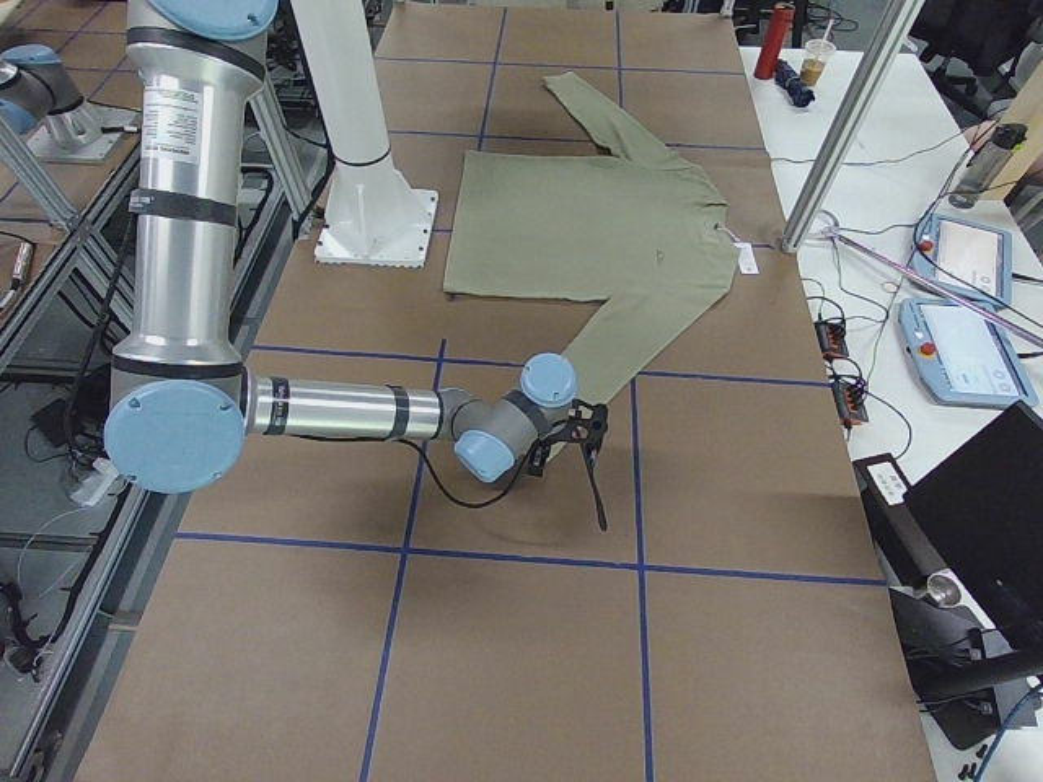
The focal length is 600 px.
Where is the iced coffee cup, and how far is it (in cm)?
(818, 52), 201.7 cm
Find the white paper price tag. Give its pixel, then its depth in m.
(747, 261), 1.422 m
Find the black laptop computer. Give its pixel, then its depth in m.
(985, 500), 0.858 m
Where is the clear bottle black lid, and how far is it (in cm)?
(986, 158), 163.9 cm
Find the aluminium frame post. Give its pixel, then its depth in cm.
(895, 26), 102.1 cm
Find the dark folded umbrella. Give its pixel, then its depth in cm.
(786, 75), 203.6 cm
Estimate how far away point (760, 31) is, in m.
1.992
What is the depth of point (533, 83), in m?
1.874
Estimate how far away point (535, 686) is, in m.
0.903
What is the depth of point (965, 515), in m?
0.899
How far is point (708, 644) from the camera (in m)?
0.935
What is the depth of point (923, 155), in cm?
184.6
